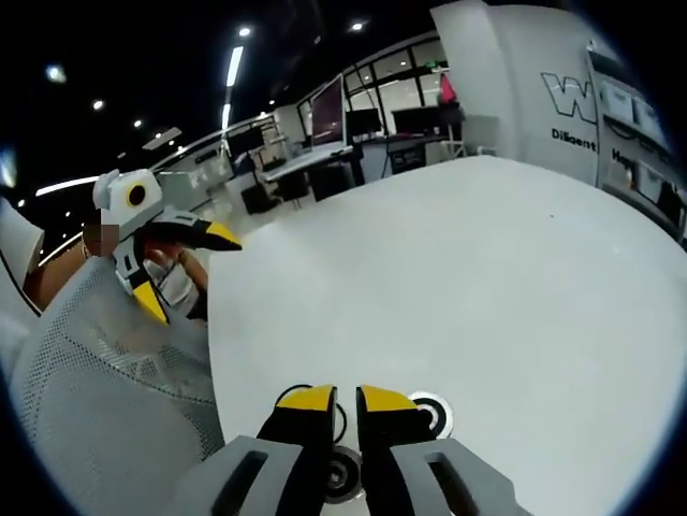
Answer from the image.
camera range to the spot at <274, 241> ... 43 centimetres
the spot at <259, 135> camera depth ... 296 centimetres
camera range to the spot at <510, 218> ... 32 centimetres
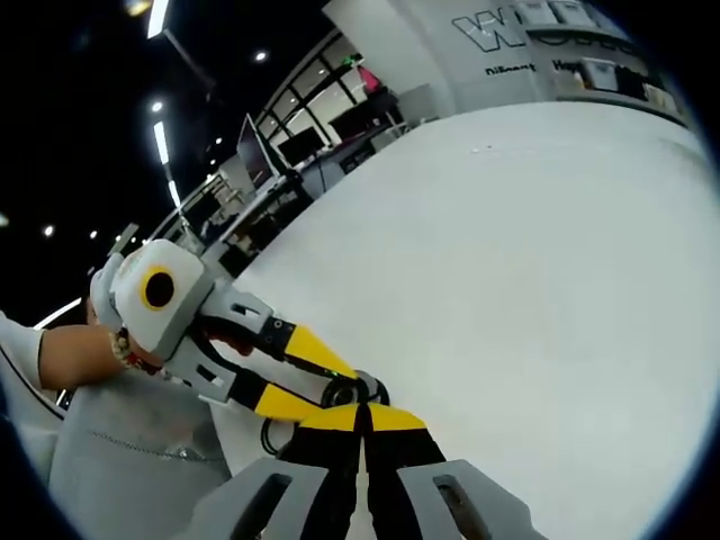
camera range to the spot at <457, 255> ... 20 centimetres
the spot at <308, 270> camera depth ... 34 centimetres
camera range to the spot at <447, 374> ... 13 centimetres
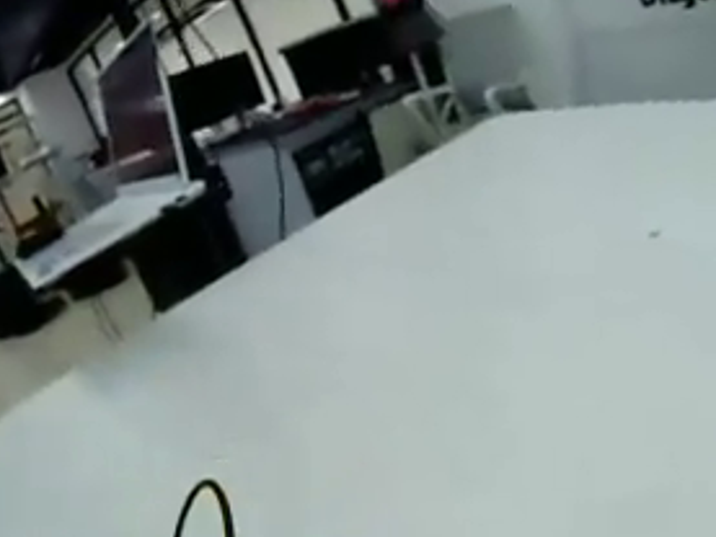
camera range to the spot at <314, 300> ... 53 centimetres
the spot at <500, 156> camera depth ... 81 centimetres
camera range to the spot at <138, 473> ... 34 centimetres
